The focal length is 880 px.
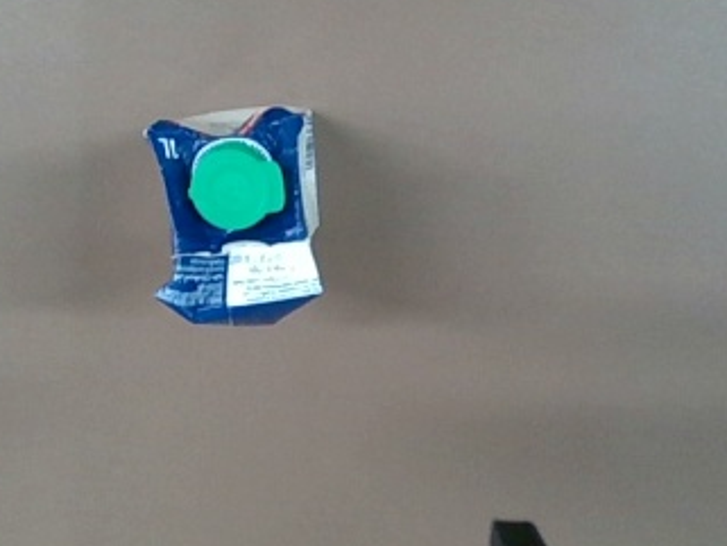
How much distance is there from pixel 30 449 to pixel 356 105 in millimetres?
289

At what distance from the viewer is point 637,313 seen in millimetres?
541

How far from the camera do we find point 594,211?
1.728 ft

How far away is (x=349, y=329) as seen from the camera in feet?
1.740

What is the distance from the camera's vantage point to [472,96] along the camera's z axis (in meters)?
0.508

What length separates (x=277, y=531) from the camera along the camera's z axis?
0.553 metres

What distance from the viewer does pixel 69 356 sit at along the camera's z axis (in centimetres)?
52.2

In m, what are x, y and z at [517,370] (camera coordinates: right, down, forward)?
(0.092, 0.058, 0.542)

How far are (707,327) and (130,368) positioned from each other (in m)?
0.349

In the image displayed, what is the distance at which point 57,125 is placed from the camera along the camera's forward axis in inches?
19.47

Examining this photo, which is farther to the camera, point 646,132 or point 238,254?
point 646,132

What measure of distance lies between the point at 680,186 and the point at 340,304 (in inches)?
8.34

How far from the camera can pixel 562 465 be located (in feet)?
1.826

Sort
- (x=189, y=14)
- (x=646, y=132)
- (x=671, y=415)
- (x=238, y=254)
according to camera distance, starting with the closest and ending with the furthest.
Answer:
(x=238, y=254)
(x=189, y=14)
(x=646, y=132)
(x=671, y=415)

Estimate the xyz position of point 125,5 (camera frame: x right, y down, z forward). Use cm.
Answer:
(-13.6, -15.3, 48.4)

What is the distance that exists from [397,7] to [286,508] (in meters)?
0.309

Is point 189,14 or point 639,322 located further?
point 639,322

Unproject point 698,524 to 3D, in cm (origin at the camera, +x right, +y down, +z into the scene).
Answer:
(20.8, 15.6, 57.0)

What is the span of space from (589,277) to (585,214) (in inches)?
1.51

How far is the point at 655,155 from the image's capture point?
523 mm

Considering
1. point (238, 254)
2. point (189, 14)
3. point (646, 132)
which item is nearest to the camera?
point (238, 254)

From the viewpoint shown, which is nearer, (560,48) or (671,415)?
(560,48)

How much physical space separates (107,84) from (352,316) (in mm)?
198
